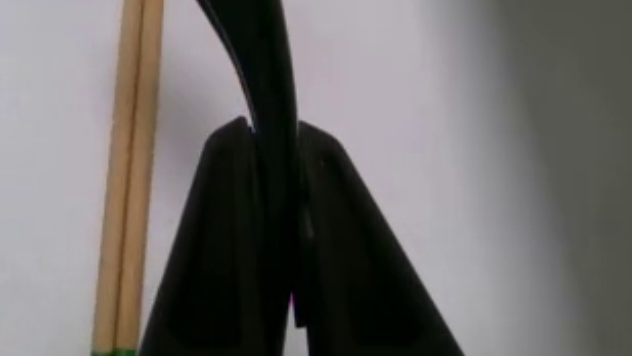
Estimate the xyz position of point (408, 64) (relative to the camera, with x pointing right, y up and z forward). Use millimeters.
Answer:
(31, 40, 243)

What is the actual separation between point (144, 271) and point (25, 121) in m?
0.06

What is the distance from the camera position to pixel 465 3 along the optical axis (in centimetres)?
25.3

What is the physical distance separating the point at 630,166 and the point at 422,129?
8.1 centimetres

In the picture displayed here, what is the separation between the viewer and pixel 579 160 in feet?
0.84

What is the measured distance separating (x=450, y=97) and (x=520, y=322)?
3.19 inches

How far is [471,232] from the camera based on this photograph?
0.788 ft

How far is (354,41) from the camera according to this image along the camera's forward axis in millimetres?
239

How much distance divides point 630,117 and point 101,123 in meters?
0.19

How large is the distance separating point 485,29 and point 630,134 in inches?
2.61

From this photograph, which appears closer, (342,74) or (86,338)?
(86,338)

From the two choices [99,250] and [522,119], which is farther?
[522,119]

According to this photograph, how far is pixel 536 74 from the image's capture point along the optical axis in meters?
0.26

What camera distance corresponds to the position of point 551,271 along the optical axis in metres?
0.25

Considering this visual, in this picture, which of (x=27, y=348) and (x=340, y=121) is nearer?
(x=27, y=348)

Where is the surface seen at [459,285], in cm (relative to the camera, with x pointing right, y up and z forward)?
(4.7, -3.7, 23.6)

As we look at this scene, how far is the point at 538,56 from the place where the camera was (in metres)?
0.26

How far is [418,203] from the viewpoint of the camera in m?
0.24

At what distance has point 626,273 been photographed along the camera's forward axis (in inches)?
9.98

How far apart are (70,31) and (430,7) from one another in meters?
0.13

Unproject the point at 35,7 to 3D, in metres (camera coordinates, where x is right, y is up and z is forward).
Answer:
(-0.093, 0.056, 0.208)
